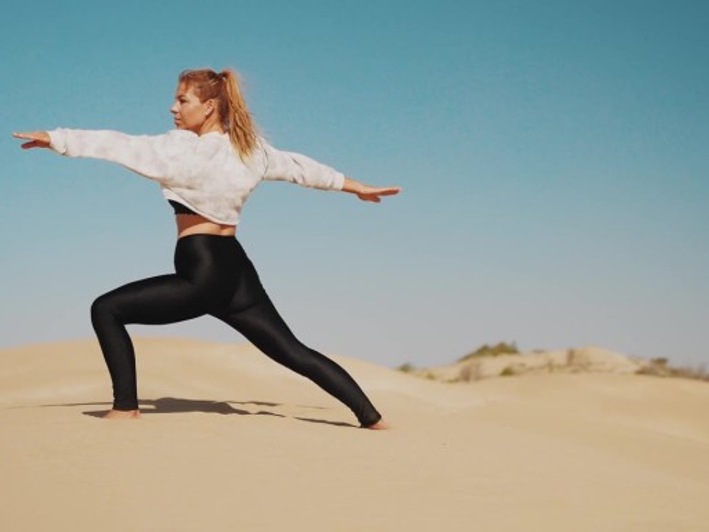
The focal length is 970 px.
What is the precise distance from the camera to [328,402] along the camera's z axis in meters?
9.27

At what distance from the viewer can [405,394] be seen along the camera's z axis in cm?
1139

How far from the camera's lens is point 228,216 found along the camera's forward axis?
5.74m

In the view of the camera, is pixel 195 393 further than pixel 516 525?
Yes

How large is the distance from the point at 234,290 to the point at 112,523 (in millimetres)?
2324

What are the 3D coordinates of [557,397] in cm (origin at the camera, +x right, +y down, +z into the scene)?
(245, 158, 1179)

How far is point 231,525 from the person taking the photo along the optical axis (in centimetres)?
372

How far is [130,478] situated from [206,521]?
2.22 ft

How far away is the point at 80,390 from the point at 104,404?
7.14ft

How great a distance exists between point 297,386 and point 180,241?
5.57 metres

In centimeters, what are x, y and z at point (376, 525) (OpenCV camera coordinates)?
(9, 102, 381)

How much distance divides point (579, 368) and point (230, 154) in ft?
47.1

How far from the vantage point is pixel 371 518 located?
390cm

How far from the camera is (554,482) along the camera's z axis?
4.95 meters

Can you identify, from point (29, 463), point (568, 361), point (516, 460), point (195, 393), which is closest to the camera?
point (29, 463)

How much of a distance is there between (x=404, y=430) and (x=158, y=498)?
7.86 feet

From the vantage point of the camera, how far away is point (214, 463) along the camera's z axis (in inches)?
182

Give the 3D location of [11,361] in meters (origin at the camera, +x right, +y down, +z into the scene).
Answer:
(-4.16, 1.16, 11.70)

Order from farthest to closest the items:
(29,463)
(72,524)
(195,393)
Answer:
(195,393), (29,463), (72,524)

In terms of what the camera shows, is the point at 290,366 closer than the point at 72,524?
No

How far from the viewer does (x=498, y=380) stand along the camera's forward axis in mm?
13291

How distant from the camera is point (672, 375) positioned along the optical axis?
17.2 meters
